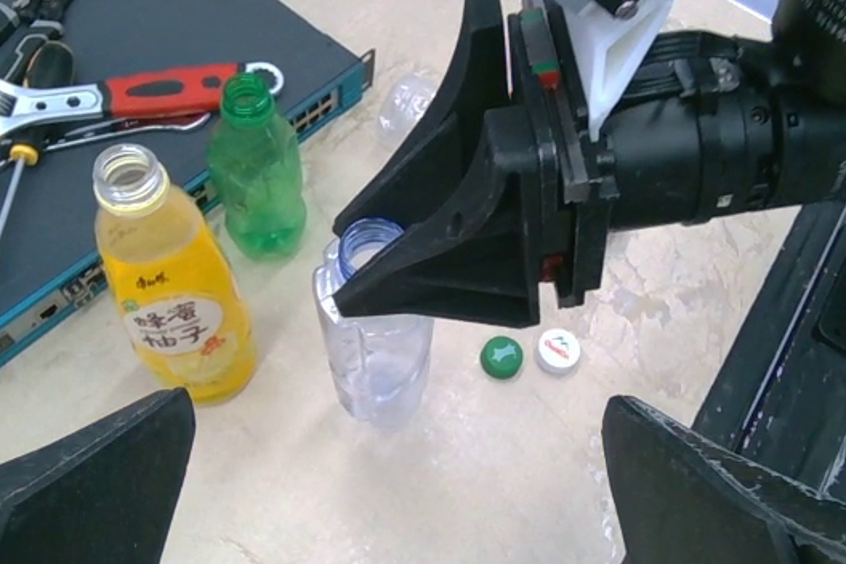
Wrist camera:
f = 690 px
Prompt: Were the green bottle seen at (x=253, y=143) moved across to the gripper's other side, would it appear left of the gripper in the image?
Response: no

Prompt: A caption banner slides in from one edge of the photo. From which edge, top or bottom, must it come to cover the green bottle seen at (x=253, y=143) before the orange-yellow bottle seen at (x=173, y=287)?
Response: top

